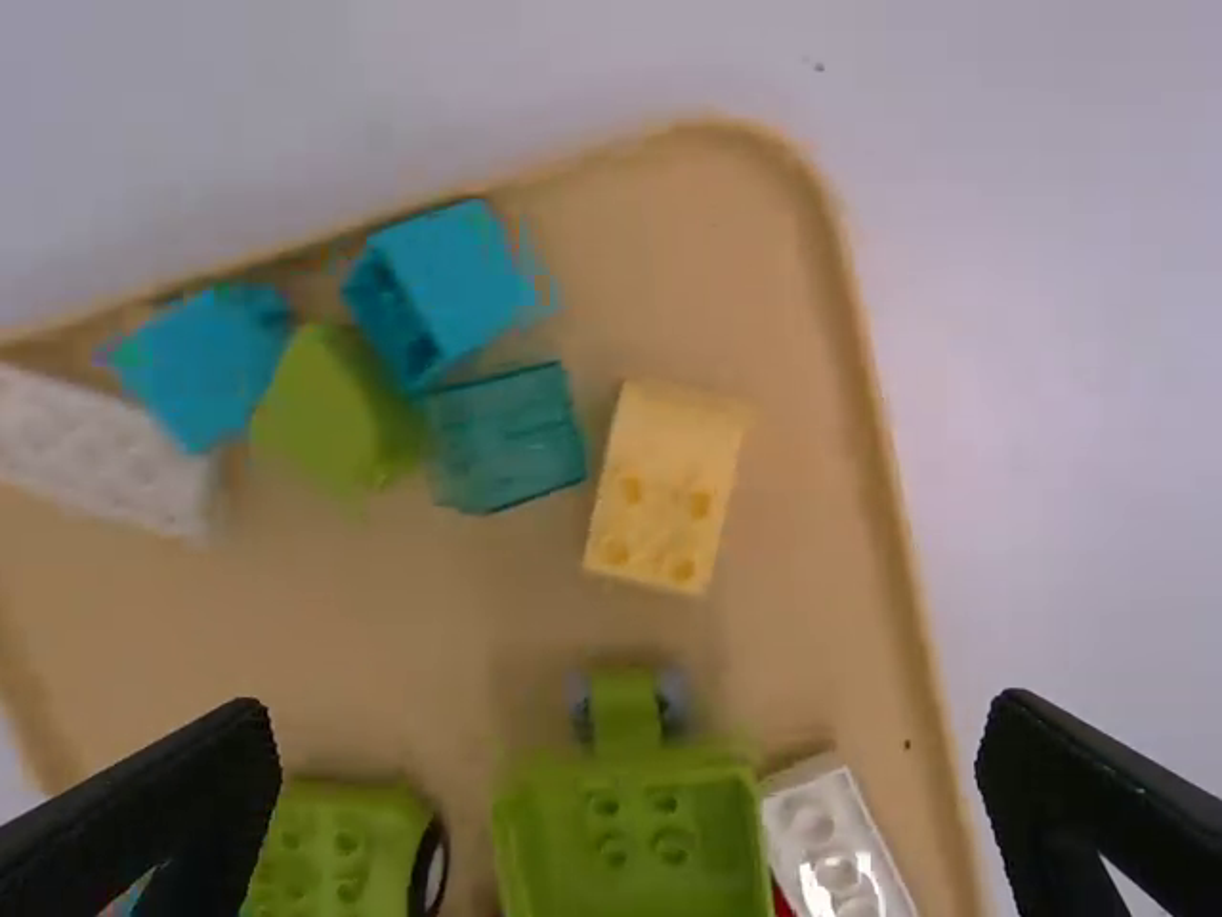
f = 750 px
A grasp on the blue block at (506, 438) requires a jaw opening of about 4 centimetres.
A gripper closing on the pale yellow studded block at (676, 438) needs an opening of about 3 centimetres.
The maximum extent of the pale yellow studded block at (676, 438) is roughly 5 centimetres.
